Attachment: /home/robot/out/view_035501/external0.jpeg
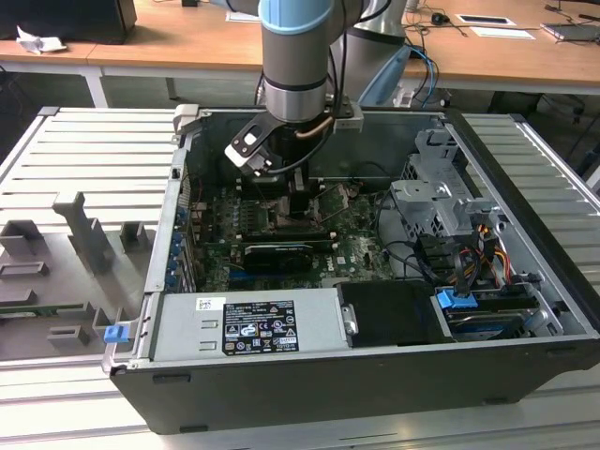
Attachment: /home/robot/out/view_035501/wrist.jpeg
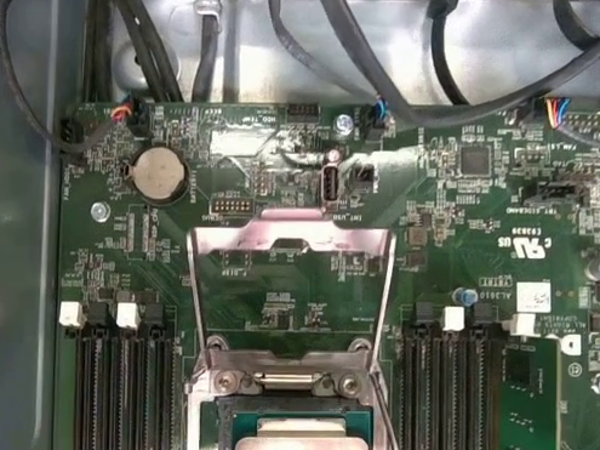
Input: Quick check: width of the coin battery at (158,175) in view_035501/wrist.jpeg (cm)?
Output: 2.4 cm.
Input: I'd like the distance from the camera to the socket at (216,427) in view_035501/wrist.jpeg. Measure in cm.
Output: 18.1 cm.
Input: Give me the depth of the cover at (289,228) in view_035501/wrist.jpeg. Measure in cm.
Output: 13.9 cm.
